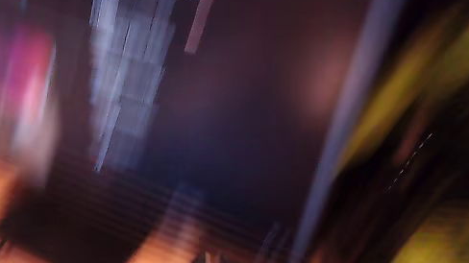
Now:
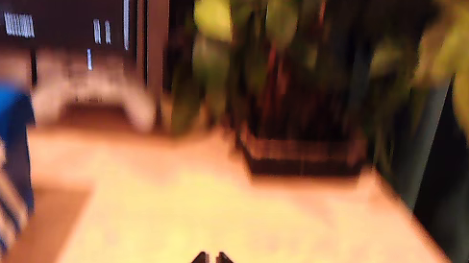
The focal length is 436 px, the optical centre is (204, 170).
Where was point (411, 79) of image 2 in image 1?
out of view
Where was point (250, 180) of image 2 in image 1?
out of view
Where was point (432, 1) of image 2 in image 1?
out of view
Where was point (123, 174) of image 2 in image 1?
out of view
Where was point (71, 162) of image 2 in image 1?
out of view
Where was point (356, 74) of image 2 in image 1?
out of view
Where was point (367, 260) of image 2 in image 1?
out of view
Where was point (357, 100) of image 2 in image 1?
out of view
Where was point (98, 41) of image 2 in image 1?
out of view
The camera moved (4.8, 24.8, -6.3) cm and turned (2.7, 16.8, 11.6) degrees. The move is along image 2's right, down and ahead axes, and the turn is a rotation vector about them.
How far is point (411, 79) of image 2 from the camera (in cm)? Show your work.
Match in image 1: out of view, so can't triangulate
Depth ≈ 38.4 cm
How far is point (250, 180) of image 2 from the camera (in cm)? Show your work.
Match in image 1: out of view, so can't triangulate
Depth ≈ 46.0 cm
